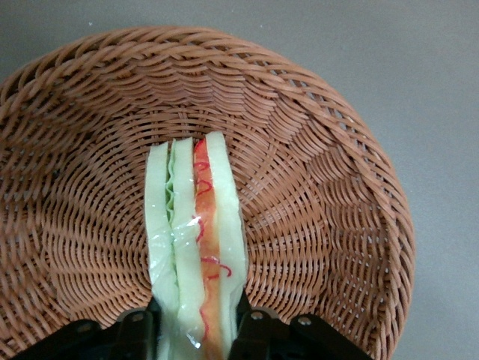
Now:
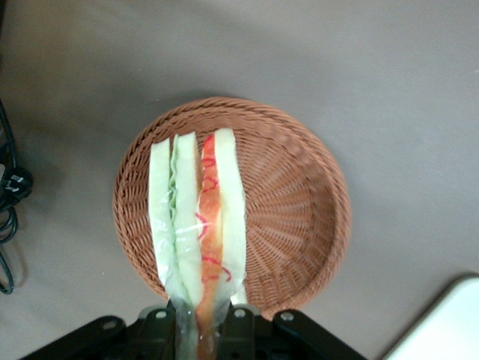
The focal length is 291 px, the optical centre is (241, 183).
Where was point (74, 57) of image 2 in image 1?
out of view
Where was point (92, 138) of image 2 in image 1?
out of view
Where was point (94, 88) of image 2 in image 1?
out of view
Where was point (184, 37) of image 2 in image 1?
out of view
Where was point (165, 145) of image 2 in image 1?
moved
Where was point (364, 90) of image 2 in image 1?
[451, 103]
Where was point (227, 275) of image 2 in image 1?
moved
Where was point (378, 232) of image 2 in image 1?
[411, 331]
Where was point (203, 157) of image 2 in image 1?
moved
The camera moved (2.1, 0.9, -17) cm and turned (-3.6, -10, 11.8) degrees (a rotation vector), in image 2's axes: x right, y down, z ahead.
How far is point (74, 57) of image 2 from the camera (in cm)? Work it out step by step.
Match in image 1: out of view, so can't triangulate
Depth by eye: about 37.5 cm
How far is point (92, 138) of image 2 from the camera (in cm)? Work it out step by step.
Match in image 1: out of view, so can't triangulate
Depth by eye: about 40.2 cm
